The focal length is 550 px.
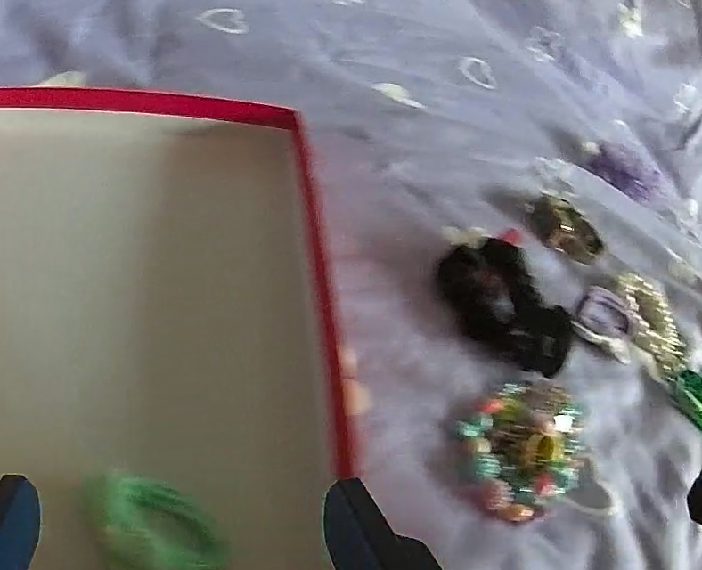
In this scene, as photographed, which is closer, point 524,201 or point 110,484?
point 110,484

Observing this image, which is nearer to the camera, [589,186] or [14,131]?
[14,131]

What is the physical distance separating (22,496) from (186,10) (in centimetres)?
39.9

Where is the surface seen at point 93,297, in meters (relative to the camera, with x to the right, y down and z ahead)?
(-0.110, 0.004, 0.219)

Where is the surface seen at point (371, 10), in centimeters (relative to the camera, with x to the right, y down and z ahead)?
(3.5, -25.7, 47.7)

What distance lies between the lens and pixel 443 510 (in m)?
0.204

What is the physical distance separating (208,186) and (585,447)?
24.2cm

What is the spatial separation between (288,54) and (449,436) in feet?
0.965

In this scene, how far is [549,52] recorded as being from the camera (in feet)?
1.847

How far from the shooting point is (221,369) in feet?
0.708

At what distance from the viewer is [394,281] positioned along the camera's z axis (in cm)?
28.7

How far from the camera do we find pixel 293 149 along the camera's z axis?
12.53 inches

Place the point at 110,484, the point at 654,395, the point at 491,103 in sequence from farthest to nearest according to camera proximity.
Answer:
the point at 491,103
the point at 654,395
the point at 110,484

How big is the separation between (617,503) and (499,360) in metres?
0.098

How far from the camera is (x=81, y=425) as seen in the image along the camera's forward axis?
7.10 inches

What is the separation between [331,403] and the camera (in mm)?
204

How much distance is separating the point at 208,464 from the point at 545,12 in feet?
1.900

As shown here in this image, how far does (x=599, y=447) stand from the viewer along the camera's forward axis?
0.862ft

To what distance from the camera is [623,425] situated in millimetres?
283

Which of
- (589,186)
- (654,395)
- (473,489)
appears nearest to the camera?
(473,489)

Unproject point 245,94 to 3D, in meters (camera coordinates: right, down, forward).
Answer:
(-0.065, -0.129, 0.352)

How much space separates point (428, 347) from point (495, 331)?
38 millimetres
